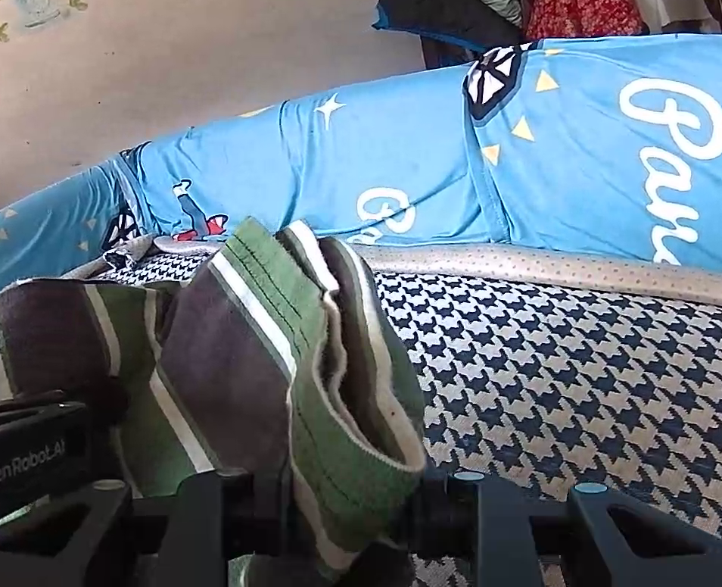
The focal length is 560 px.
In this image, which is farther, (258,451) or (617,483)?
(617,483)

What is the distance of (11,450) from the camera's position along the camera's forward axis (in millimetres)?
111

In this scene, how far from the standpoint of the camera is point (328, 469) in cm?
10.4

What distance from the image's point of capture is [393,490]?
0.325 feet

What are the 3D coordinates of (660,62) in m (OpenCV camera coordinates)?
(0.223, -0.173, 0.352)

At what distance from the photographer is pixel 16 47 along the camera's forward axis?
1.390 metres

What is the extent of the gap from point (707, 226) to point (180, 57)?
1.794 metres

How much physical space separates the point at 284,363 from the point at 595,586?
126mm

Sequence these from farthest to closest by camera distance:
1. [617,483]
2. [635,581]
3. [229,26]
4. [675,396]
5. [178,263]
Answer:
[229,26]
[178,263]
[675,396]
[617,483]
[635,581]

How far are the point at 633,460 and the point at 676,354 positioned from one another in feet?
0.289

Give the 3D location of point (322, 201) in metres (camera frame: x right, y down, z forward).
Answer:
(-0.044, -0.104, 0.632)

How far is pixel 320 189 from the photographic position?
628 mm

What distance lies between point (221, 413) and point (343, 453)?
0.089 meters

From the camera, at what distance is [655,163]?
367mm

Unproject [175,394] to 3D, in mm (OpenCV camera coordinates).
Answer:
(-67, 36, 193)

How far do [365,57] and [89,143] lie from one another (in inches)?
45.25

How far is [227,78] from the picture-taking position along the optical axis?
6.050 feet

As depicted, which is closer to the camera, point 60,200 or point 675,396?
point 675,396

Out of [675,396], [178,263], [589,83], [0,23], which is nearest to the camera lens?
[675,396]

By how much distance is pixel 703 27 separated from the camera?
6.320 ft

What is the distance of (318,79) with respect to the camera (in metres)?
2.055

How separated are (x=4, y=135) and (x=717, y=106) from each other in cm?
176.1

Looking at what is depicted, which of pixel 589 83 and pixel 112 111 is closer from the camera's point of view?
pixel 589 83
